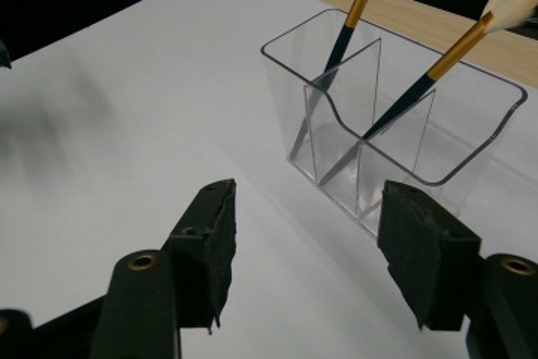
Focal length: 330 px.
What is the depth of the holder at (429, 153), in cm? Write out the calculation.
Real size ≈ 11.3 cm
Edges: (338, 205), (408, 39)
Size in pixels = √((408 − 338)² + (205 − 39)²) = 180 px
Depth = focal length × real size ÷ size in pixels = 330 × 11.3 ÷ 180 = 20.7 cm
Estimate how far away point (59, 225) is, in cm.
27.8
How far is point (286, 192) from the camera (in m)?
0.254
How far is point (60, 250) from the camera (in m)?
0.261
